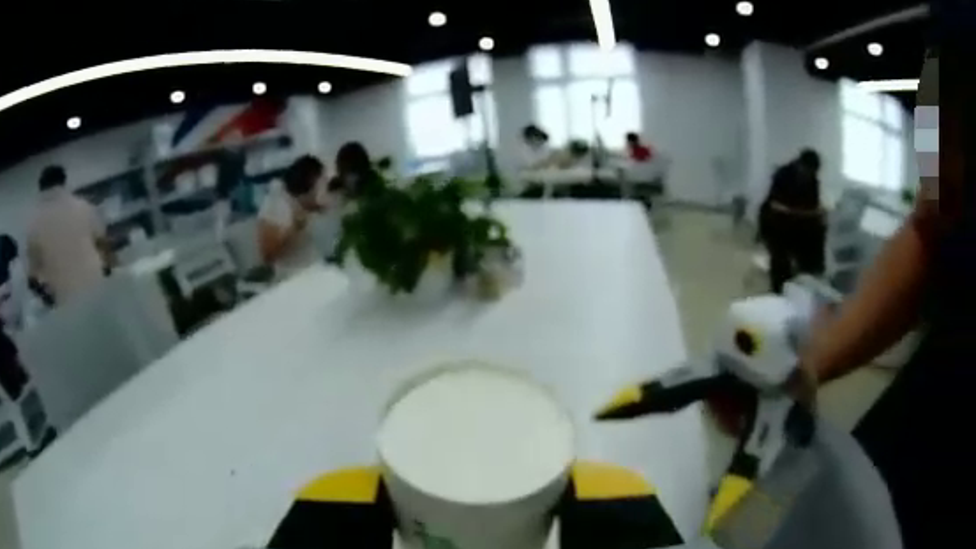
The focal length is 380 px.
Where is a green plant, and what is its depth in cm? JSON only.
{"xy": [399, 226], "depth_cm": 72.4}
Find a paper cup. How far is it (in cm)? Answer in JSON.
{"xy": [475, 438], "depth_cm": 8.7}
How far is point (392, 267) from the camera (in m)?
0.81
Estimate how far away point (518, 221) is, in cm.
157.5
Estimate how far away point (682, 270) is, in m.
2.81
